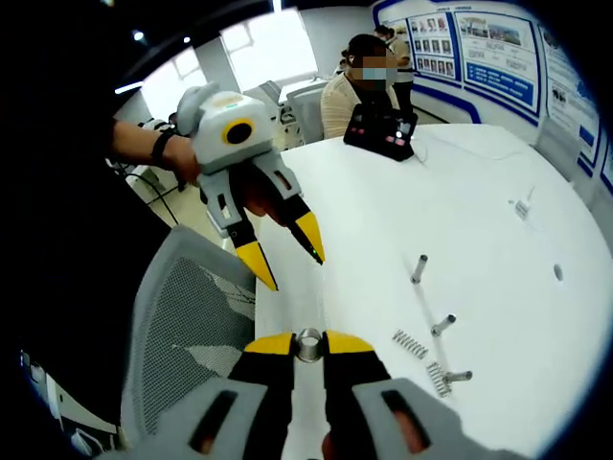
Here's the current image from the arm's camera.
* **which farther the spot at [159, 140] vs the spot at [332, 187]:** spot at [332, 187]
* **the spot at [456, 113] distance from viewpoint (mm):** 1834
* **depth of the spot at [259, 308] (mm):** 296
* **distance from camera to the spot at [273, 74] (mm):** 3106
